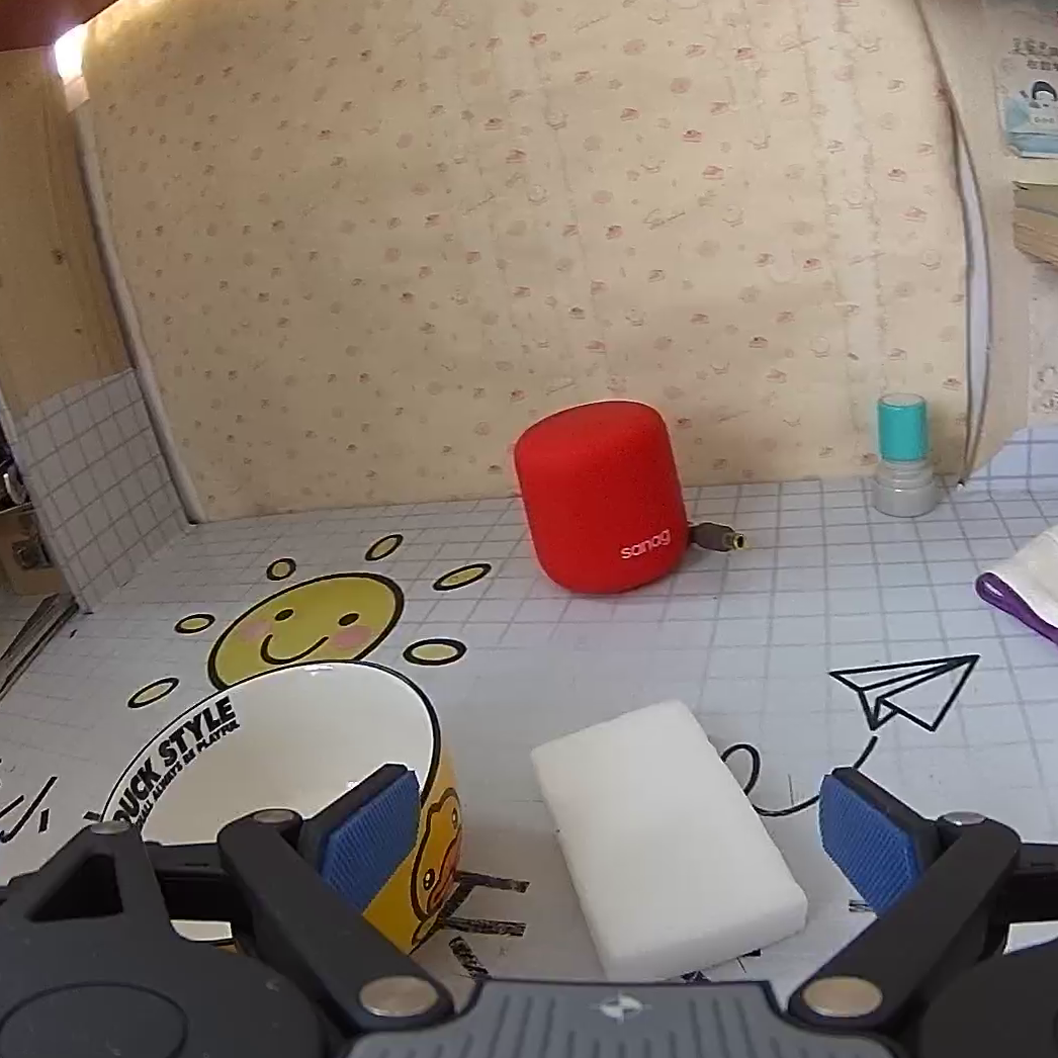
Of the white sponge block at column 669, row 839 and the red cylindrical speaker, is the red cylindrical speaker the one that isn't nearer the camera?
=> yes
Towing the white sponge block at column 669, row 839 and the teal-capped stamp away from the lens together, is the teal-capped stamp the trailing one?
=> no
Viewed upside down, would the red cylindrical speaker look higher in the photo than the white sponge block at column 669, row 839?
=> no
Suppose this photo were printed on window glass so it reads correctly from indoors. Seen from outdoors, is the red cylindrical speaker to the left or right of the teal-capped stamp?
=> right
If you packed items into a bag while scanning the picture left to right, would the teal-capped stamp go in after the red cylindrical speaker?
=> yes
